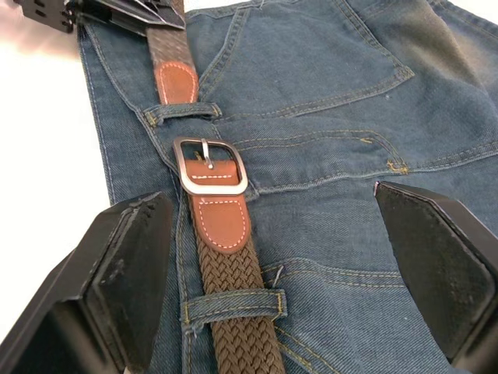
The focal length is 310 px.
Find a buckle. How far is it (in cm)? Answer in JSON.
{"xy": [194, 188], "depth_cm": 14.3}
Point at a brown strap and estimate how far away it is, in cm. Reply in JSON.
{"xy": [246, 343], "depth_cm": 11.7}
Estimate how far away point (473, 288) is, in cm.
6.1
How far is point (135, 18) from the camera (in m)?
0.198
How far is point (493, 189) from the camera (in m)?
0.220
